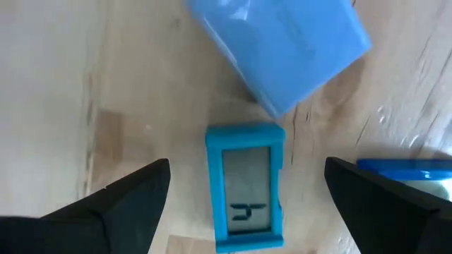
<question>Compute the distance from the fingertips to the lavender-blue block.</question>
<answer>approx. 2.2in</answer>
